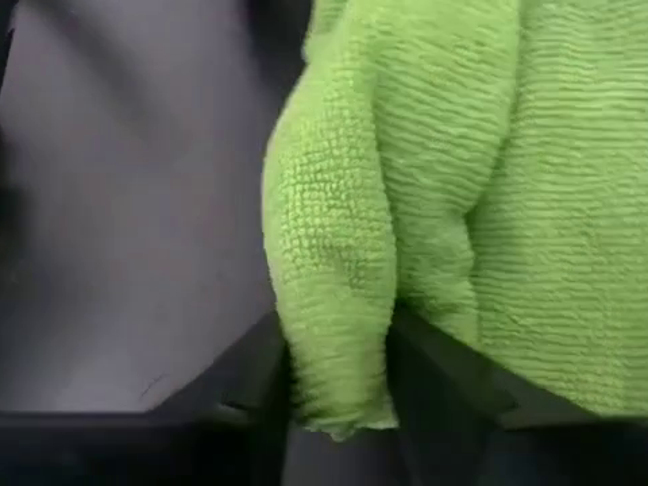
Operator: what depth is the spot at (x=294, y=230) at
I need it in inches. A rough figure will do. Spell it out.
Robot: Four inches
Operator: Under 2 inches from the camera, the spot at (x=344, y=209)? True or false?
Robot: False
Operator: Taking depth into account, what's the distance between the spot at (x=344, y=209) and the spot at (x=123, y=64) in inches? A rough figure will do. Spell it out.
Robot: Eight inches
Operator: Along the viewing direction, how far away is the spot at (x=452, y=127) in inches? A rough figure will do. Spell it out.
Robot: Four inches
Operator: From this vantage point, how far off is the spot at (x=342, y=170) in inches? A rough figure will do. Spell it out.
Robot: Four inches
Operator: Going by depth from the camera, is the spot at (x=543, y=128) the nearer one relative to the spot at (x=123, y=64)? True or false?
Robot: True
